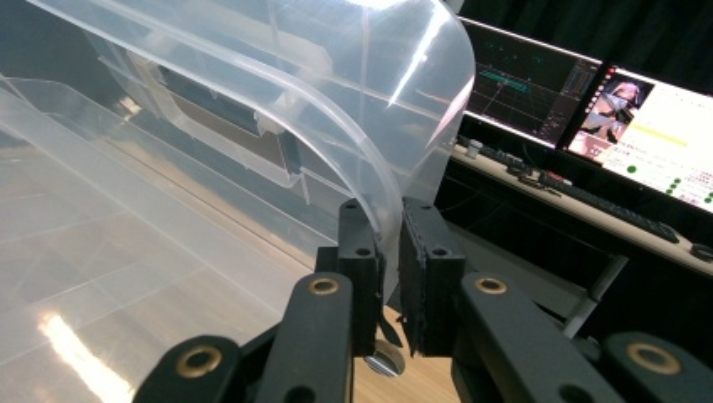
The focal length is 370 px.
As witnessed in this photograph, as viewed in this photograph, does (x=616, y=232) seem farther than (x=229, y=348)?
Yes

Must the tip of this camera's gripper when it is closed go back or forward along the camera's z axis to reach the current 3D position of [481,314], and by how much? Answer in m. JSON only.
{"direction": "back", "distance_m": 0.049}

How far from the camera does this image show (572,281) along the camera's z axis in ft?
5.403

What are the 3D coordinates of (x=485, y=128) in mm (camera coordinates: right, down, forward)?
(555, -314, 1567)

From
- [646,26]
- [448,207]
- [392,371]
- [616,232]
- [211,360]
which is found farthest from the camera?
[448,207]

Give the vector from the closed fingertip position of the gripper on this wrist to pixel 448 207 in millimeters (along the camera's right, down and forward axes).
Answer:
(465, 24, 1763)

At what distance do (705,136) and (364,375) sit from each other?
1.493m

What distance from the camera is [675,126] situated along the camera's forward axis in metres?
1.245

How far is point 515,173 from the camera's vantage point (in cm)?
121.4

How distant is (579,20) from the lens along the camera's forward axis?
1.389 m

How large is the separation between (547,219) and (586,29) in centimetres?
88.4

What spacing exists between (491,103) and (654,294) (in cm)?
115.3

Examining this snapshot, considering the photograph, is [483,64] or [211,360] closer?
[211,360]

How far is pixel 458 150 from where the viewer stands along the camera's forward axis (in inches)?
50.80

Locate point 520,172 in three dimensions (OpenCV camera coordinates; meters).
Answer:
(0.572, -0.102, 1.267)

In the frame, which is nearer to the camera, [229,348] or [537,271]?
[229,348]

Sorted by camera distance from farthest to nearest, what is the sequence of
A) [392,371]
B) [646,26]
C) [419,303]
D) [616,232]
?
[646,26]
[616,232]
[392,371]
[419,303]

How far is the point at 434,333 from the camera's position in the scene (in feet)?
0.265

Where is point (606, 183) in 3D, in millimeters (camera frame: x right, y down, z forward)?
(974, -69, 1413)

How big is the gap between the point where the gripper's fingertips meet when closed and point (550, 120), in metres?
1.550

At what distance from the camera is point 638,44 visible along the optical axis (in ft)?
4.338

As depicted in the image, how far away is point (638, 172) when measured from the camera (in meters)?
1.319

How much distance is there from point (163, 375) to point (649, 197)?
1.725m

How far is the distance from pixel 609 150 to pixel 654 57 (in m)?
0.358

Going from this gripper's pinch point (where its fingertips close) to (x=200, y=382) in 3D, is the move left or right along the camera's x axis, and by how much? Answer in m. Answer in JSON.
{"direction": "left", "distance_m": 0.031}

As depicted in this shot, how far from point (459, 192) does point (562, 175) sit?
1.583 feet

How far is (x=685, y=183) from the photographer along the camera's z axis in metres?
1.261
